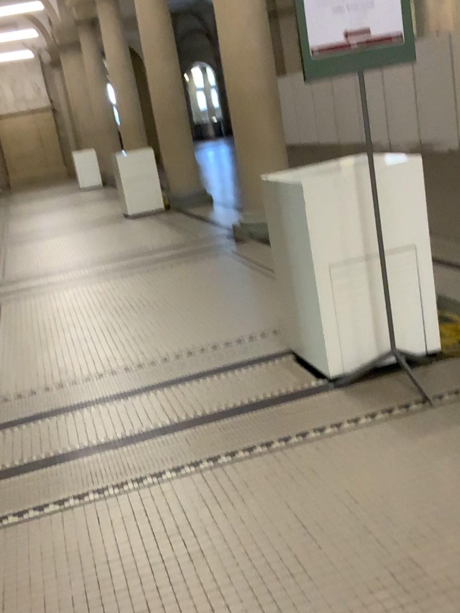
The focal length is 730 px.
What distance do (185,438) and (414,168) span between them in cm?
167

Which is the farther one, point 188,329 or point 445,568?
point 188,329

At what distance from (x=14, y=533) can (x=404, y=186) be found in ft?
7.61

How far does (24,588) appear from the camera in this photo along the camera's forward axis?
233cm

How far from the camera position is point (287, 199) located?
347 centimetres

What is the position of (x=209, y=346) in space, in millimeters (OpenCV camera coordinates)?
(-125, 240, 4391)

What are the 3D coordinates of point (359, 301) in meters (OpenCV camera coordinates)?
(0.63, -0.02, 3.58)

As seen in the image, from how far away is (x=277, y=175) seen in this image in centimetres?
344

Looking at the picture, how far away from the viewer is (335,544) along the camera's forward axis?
2313mm

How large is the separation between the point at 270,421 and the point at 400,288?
0.96 m

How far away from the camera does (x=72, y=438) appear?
3.45 m

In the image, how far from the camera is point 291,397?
137 inches

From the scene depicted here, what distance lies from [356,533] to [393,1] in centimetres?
216

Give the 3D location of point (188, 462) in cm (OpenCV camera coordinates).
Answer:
(-17, 65, 301)

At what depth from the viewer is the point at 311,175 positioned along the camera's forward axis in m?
3.40

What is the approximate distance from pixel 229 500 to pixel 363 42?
195cm

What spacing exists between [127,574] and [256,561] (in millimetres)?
422

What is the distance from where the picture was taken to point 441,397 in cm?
322

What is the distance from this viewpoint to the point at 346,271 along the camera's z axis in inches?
139
